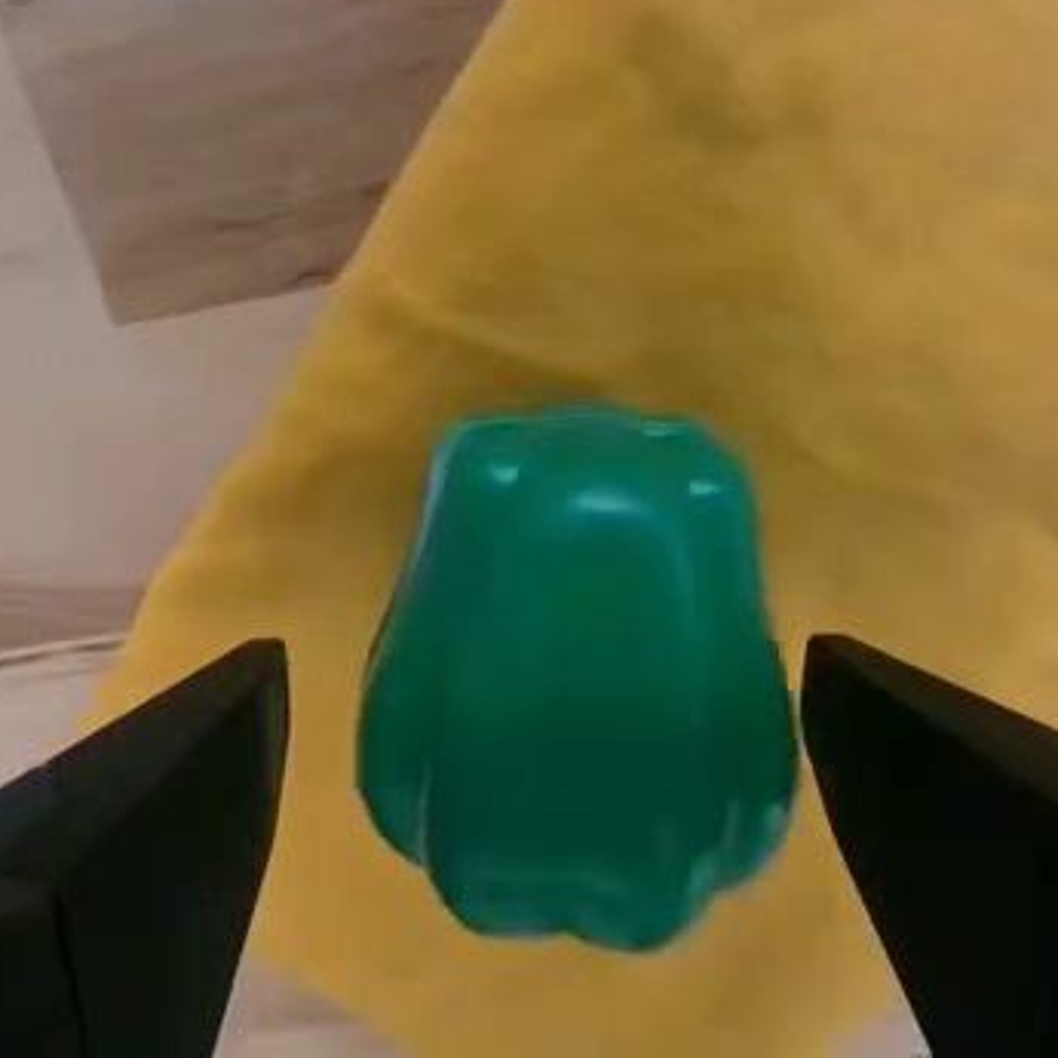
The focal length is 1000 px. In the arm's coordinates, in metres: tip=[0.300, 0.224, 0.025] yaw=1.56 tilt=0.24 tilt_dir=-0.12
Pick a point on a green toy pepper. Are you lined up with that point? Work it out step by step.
Green toy pepper: pixel (578, 749)
Spot straight below the gripper: (557, 681)
Error right in the picture ≈ 0.001 m
Error up in the picture ≈ 0.005 m (measured parallel to the ground, though from here the point appears below the landing spot)
Picture right, in the arm's axes = (cos(yaw), sin(yaw)) = (cos(1.56), sin(1.56)) = (0.011, 1.000)
Picture up, in the arm's axes = (-sin(yaw), cos(yaw)) = (-1.000, 0.011)
Move = error right × picture right + error up × picture up = 0.001 × (0.011, 1.000) + 0.005 × (-1.000, 0.011) = (-0.005, 0.001) m
New position = tip + move = (0.300, 0.224) + (-0.005, 0.001) = (0.295, 0.225) m
Length of the move = √((-0.005)² + 0.001²) = 0.005 m
Lined up (within 0.02 m)? 0.005 < 0.02, so yes
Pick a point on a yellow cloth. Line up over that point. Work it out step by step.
Yellow cloth: pixel (958, 216)
Spot straight below the gripper: (557, 681)
Error right in the picture ≈ 0.040 m
Error up in the picture ≈ 0.045 m
Picture right, in the arm's axes = (cos(yaw), sin(yaw)) = (cos(1.56), sin(1.56)) = (0.011, 1.000)
Picture up, in the arm's axes = (-sin(yaw), cos(yaw)) = (-1.000, 0.011)
Move = error right × picture right + error up × picture up = 0.040 × (0.011, 1.000) + 0.045 × (-1.000, 0.011) = (-0.045, 0.040) m
New position = tip + move = (0.300, 0.224) + (-0.045, 0.040) = (0.255, 0.264) m
Length of the move = √((-0.045)² + 0.040²) = 0.060 m
Lined up before moving (within 0.02 m)? 0.060 ≥ 0.02, so no
